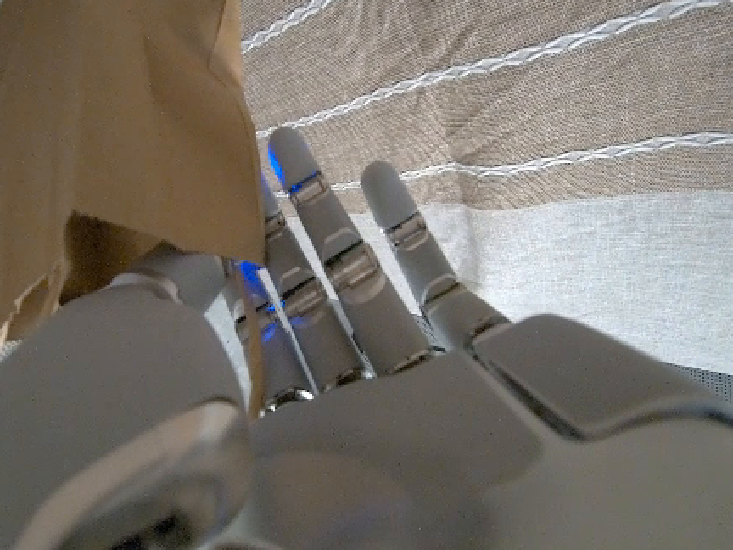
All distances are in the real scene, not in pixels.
- What distance separates the spot at (346, 263) from the spot at (727, 56)?
- 14.7 inches.
- Order the spot at (307, 282) and the spot at (460, 406) by distance to the camera: which is closest?
- The spot at (460, 406).
- Please tell me whether the spot at (346, 263) or the spot at (727, 56) is farther from the camera.
- The spot at (727, 56).
